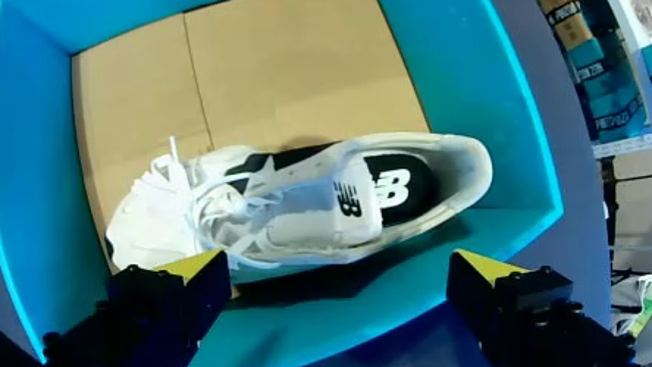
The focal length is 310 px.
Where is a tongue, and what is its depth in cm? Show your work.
Pixel: (331, 210)
Opposite edges: (272, 242), (374, 192)
Size in the image = √((374 - 272)² + (242 - 192)²) = 114 px
Physical size ≈ 6.7 cm
Distance from the camera = focal length · physical size / size in the image = 310 · 6.7 / 114 = 18.2 cm
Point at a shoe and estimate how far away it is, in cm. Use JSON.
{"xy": [295, 210], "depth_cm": 17.9}
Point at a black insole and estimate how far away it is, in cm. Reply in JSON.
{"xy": [406, 184], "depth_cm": 25.1}
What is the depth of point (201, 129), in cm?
26.3
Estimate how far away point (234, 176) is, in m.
0.20
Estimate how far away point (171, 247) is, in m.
0.18
